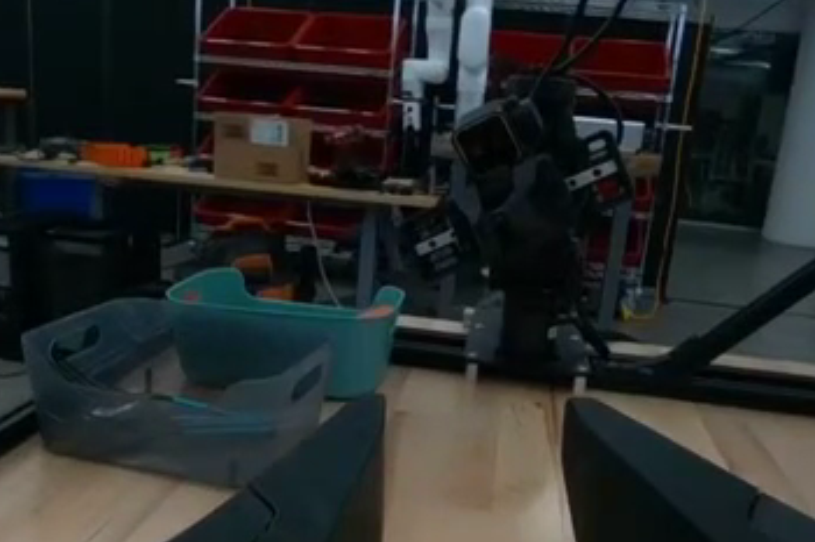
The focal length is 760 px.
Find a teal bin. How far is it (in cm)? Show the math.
Position in the image: (213, 331)
Opposite edges: (179, 321), (389, 345)
Apparent size = sqrt((389 - 179)^2 + (345 - 321)^2) = 211 px
Real size ≈ 18.2 cm
Distance = focal length * real size / apparent size = 760 * 18.2 / 211 = 65.6 cm
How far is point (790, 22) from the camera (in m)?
4.989
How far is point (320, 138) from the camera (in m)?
3.000
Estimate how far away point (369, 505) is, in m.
0.087
